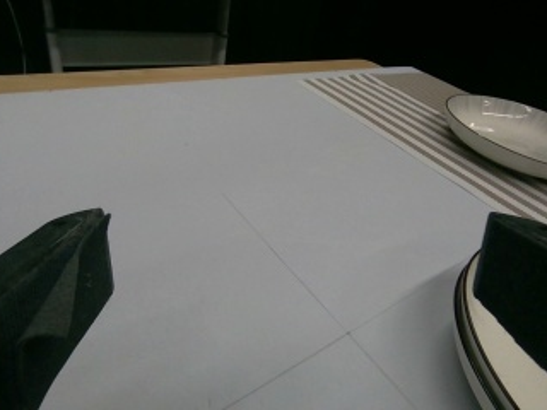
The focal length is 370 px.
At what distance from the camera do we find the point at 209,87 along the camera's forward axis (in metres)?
0.443

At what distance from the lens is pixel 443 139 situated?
1.470 ft

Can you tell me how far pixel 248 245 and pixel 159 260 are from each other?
0.059 m

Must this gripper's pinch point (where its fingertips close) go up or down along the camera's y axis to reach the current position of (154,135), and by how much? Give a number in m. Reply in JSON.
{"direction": "up", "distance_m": 0.071}

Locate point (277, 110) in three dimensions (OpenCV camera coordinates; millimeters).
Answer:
(4, -109, 428)

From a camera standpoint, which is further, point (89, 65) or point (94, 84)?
point (89, 65)

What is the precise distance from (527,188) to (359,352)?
30.0 cm

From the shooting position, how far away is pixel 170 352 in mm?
177

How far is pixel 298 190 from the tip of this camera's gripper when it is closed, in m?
0.197

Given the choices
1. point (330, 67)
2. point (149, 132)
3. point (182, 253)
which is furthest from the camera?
point (330, 67)

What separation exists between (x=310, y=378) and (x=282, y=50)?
5.450ft

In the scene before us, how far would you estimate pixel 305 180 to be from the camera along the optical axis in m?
0.323

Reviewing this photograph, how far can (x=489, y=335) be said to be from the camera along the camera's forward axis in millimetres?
205

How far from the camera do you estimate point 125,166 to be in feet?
0.948

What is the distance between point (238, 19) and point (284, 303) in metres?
1.762

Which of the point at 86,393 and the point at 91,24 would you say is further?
the point at 91,24

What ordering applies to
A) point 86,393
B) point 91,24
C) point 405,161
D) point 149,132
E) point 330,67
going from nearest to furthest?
point 86,393
point 149,132
point 405,161
point 330,67
point 91,24

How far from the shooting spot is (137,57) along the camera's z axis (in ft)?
5.266

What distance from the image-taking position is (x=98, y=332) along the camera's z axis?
0.177 meters

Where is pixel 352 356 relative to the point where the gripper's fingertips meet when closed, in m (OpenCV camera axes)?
(0.038, 0.072, 0.083)

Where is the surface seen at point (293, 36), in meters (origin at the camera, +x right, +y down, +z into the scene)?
(0.082, -0.720, 1.589)

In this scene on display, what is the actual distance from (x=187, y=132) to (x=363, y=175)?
170 mm

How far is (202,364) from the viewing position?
0.176 meters

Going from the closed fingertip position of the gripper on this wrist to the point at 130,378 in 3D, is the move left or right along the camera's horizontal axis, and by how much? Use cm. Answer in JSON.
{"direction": "left", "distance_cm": 6.8}

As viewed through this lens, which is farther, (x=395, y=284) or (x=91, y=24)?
(x=91, y=24)

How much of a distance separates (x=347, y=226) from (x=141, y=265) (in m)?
0.152

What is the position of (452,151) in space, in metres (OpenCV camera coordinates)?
(0.201, -0.061, 0.427)
